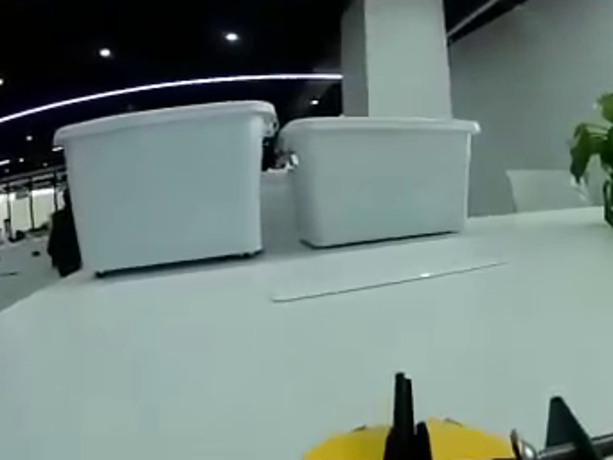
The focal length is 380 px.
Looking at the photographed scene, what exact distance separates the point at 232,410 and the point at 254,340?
4.03 inches

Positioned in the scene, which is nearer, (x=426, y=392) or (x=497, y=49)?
(x=426, y=392)

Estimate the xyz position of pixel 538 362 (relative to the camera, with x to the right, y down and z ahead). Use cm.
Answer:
(13.1, 7.9, 18.1)

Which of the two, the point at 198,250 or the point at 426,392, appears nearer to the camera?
the point at 426,392

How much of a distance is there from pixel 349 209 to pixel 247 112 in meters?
0.265

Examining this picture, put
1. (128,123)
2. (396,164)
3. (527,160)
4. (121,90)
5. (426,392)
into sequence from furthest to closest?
(121,90), (527,160), (396,164), (128,123), (426,392)

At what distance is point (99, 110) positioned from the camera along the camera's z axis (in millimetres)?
4835

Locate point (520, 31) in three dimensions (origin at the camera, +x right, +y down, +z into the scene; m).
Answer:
(1.953, -2.004, 2.911)

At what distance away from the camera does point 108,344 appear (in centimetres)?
29.9

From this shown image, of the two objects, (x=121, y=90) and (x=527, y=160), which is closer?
(x=527, y=160)

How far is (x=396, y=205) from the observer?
73.3 cm

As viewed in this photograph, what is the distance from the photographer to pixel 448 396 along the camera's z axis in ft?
0.560

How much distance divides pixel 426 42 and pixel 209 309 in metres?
3.176

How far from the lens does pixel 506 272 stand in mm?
391

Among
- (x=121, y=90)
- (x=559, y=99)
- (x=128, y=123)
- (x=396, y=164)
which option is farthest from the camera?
(x=121, y=90)

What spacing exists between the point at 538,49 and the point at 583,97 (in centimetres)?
76.1

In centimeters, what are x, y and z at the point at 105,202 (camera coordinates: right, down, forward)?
(-37.8, -5.1, 62.9)

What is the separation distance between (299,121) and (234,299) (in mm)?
385

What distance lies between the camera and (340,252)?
0.658 m

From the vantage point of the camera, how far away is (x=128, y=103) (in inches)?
193.44

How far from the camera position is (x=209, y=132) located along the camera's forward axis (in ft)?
2.081

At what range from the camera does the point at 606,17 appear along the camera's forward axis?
1.862 m

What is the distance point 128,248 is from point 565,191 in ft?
4.650
